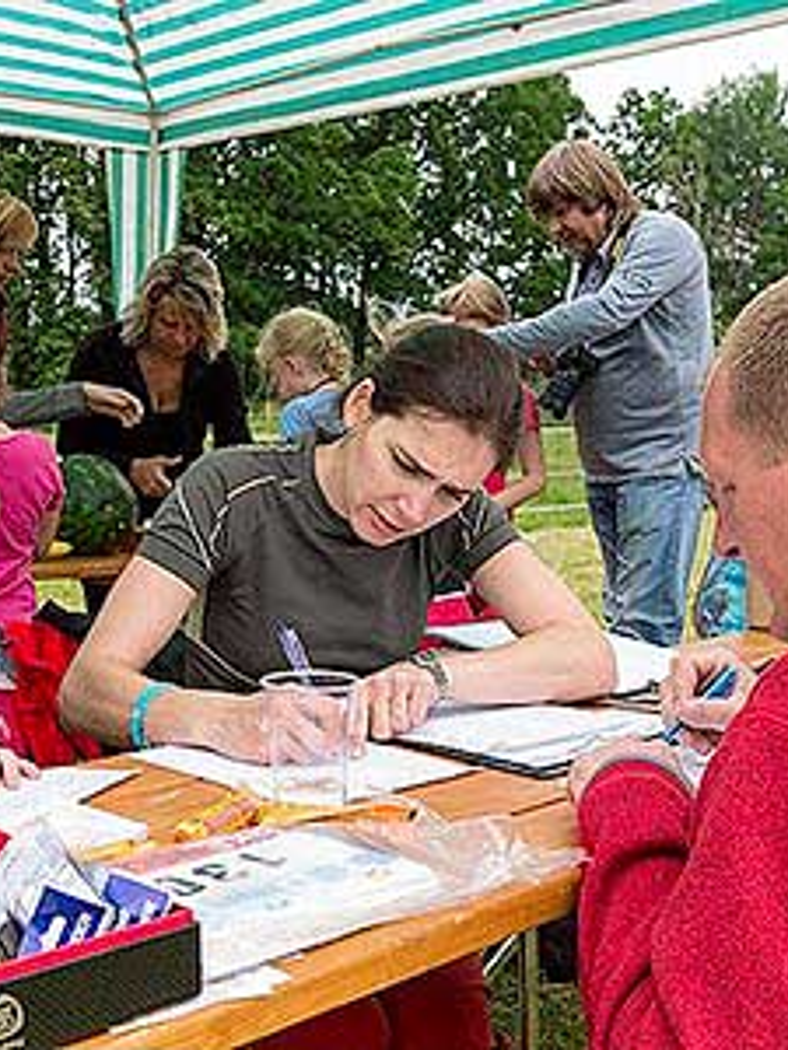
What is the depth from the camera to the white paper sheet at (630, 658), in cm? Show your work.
Opposite edges: (433, 627), (652, 687)
Actual size across the view ≈ 36.4 cm
Size in the image = sqrt((652 - 433)^2 + (687 - 627)^2) = 227 px
Focal length ≈ 1690 px
Distance from the camera = focal length * actual size / size in the image = 1690 * 36.4 / 227 = 271.0 cm
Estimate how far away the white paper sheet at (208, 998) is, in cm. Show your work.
Opposite edges: (115, 1028), (289, 977)
Actual size across the view ≈ 13.6 cm
Size in the image = sqrt((289 - 115)^2 + (1028 - 977)^2) = 181 px
Distance from the camera = focal length * actual size / size in the image = 1690 * 13.6 / 181 = 127.0 cm
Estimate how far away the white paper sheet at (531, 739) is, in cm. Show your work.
Opposite edges: (400, 736), (650, 736)
Actual size across the view ≈ 32.0 cm
Size in the image = 650 - 400 = 250 px
Distance from the camera = focal length * actual size / size in the image = 1690 * 32.0 / 250 = 216.3 cm
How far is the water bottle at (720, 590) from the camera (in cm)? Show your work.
Opposite edges: (715, 552), (715, 638)
Actual size across the view ≈ 15.7 cm
Size in the image = 638 - 552 = 86 px
Distance from the camera = focal length * actual size / size in the image = 1690 * 15.7 / 86 = 308.5 cm
